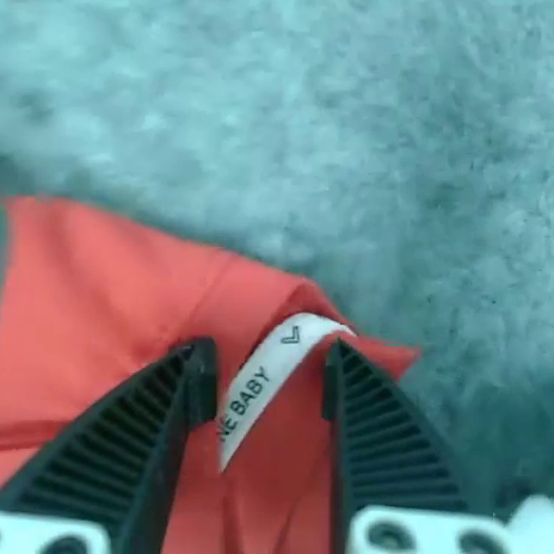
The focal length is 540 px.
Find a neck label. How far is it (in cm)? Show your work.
Pixel: (263, 381)
Edges: (218, 431), (324, 318)
Size in pixels = sqrt((324 - 218)^2 + (431 - 318)^2) = 155 px
Real size: about 3.9 cm
Depth = focal length * real size / size in pixels = 540 * 3.9 / 155 = 13.6 cm
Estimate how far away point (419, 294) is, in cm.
15.4
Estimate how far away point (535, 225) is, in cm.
16.2
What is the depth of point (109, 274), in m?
0.129
